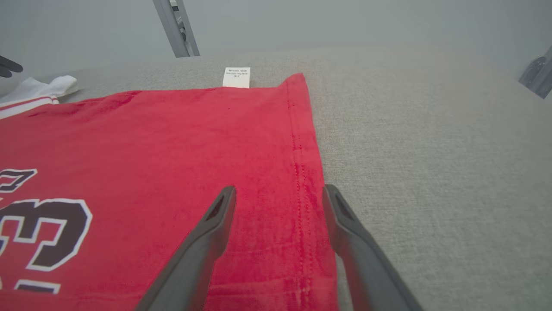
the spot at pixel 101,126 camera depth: 182 millimetres
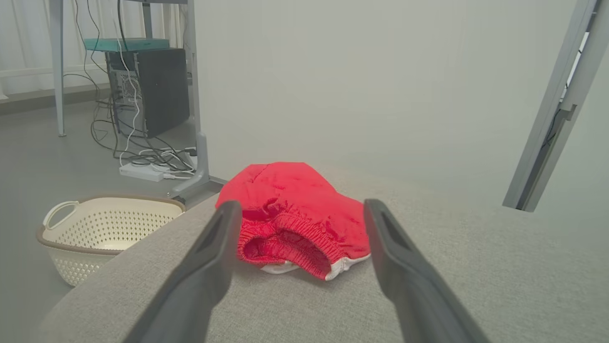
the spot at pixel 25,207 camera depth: 1047 millimetres
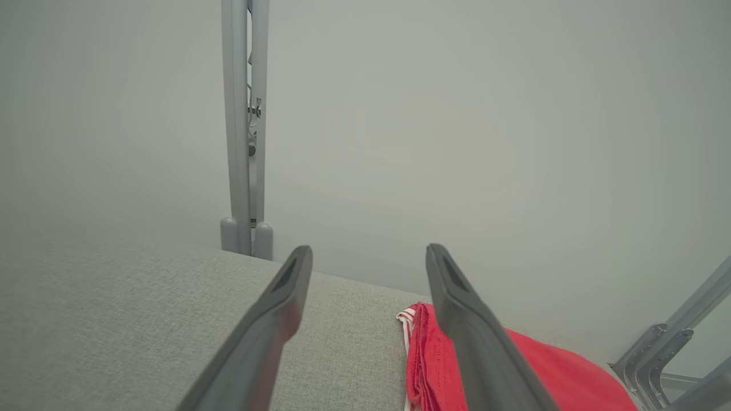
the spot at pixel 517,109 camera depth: 459 millimetres
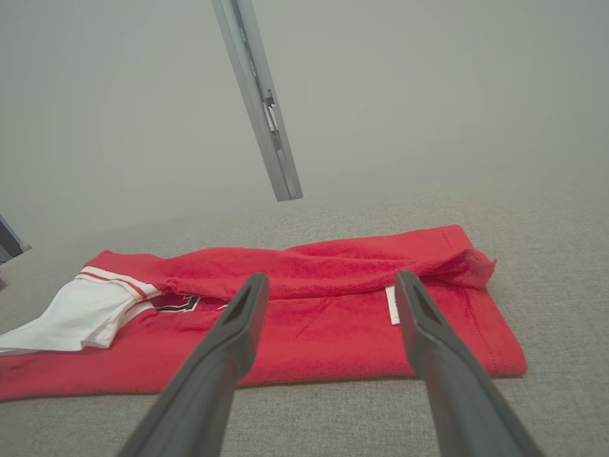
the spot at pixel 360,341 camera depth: 195 millimetres
